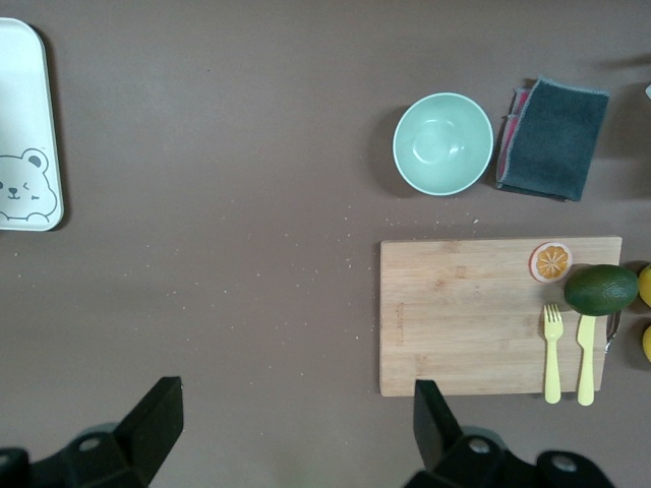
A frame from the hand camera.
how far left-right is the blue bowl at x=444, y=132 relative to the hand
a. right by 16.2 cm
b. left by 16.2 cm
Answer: a
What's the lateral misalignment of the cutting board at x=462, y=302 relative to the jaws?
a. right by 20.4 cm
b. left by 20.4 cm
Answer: a
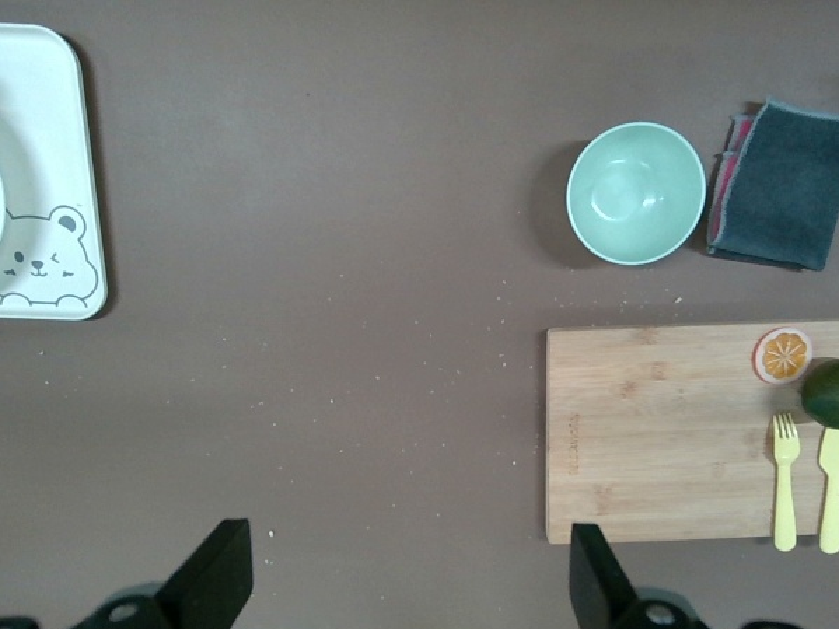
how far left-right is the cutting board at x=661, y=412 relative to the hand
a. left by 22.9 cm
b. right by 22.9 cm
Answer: b
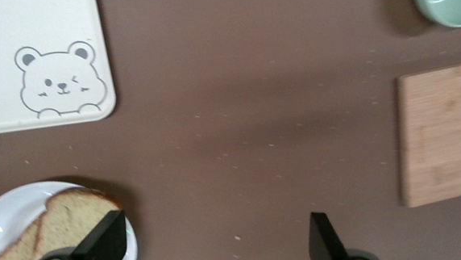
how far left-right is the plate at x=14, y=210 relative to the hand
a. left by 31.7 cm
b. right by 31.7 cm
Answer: a
